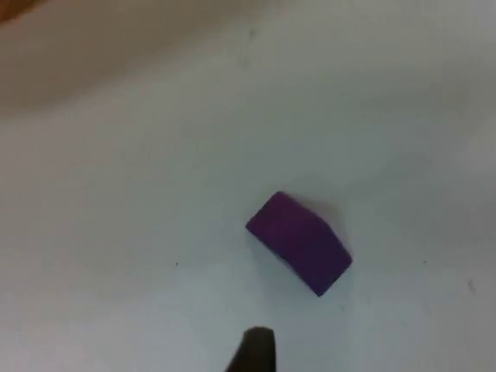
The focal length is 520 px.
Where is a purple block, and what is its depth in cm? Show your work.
Location: (300, 244)
Edges: (264, 205), (340, 276)
Span in pixels = √((340 − 264)² + (276 − 205)²) = 104 px
Physical span ≈ 6.0 cm
Depth = focal length × physical span / span in pixels = 520 × 6.0 / 104 = 30.0 cm
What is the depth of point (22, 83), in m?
0.291
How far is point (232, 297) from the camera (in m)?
0.295
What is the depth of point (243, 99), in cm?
30.6
